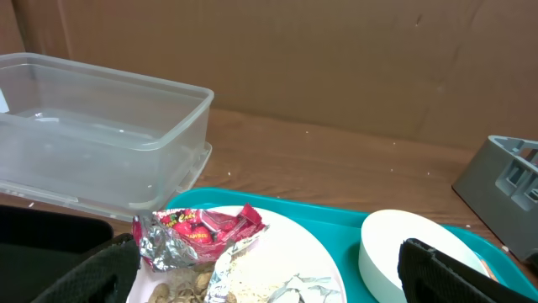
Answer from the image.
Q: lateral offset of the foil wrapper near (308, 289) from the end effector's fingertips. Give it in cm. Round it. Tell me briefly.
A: Approximately 3 centimetres to the right.
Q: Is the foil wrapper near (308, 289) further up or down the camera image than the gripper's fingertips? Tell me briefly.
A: In the camera image, the foil wrapper near (308, 289) appears further down.
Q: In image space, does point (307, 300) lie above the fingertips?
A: No.
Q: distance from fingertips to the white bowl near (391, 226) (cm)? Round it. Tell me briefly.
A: About 25 centimetres from the white bowl near (391, 226).
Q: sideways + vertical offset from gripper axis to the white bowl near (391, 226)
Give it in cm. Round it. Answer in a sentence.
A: To line the gripper up with the white bowl near (391, 226) in its own frame, it should move 13 centimetres to the right and 13 centimetres down.
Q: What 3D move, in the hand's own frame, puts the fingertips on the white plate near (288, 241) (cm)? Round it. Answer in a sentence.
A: Measured from the fingertips in the tool frame, the white plate near (288, 241) lies 2 centimetres to the right, 15 centimetres down and 16 centimetres forward.
